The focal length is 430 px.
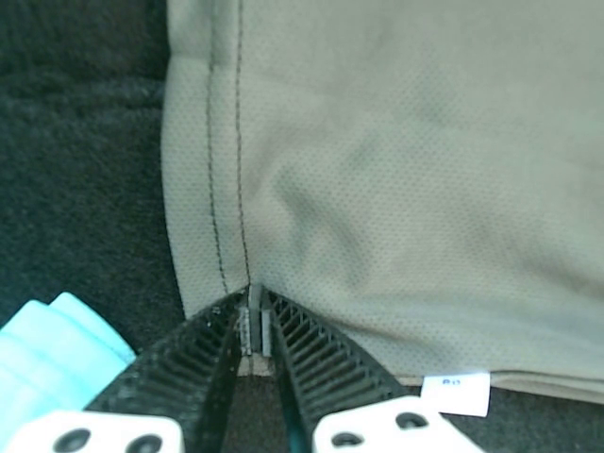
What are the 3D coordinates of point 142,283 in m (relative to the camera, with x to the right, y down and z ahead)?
(-0.052, 0.019, 0.138)

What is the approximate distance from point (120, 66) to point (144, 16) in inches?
0.65

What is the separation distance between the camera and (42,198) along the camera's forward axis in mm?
137

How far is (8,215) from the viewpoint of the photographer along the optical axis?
0.139 m

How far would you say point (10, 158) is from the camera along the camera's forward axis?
137 mm

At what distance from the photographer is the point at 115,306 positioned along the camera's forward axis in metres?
0.139

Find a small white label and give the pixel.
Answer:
(455, 393)

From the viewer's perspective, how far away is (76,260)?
13.8 centimetres

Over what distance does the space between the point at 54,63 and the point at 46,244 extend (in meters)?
0.057

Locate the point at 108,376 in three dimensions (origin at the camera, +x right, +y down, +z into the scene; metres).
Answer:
(-0.059, 0.046, 0.130)

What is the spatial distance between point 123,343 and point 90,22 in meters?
0.099

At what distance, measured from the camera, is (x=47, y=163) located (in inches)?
5.36

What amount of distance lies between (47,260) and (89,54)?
0.218 ft

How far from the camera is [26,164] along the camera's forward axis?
0.137m

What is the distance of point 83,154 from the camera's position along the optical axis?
0.135 m
